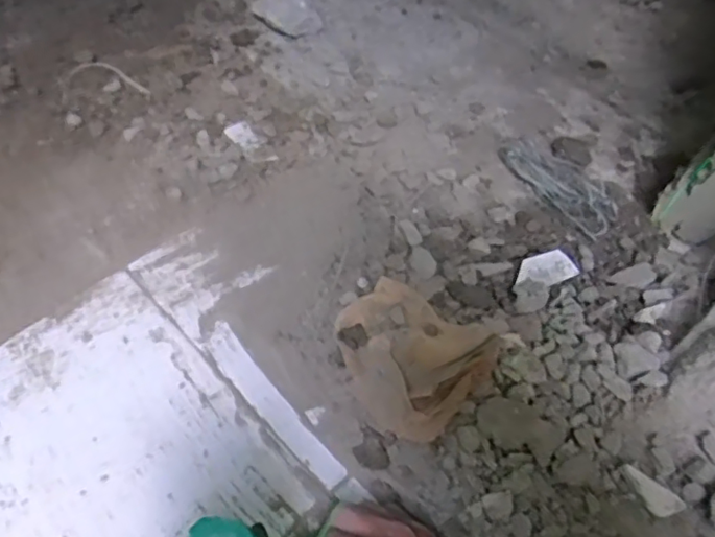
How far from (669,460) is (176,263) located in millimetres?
487

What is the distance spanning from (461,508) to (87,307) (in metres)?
0.395

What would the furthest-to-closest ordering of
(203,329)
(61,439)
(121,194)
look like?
(121,194) > (203,329) > (61,439)

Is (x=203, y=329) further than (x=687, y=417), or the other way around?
(x=203, y=329)

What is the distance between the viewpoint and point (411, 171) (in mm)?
747

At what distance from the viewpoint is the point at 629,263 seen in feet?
2.236

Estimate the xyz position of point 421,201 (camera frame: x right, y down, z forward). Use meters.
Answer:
(0.072, -0.076, 0.724)

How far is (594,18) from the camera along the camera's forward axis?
1.033 meters

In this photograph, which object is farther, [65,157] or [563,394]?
[65,157]

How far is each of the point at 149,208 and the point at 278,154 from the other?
0.527ft

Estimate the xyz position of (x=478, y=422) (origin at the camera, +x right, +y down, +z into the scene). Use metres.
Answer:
(0.105, 0.133, 0.553)

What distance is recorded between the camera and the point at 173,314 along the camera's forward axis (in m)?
0.618

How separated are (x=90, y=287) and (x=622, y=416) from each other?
513 mm

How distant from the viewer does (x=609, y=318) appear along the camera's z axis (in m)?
0.611

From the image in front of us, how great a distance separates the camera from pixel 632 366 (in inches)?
22.40

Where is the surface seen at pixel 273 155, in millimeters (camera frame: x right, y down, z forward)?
(-98, -132, 743)

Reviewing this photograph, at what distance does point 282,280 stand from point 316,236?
59 mm

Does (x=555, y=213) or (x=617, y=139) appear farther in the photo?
(x=617, y=139)

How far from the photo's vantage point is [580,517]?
52.3cm

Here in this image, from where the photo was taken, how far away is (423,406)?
546 mm

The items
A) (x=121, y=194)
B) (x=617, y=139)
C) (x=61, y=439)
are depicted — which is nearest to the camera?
(x=61, y=439)

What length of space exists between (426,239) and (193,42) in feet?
1.555

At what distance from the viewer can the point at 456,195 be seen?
2.416ft
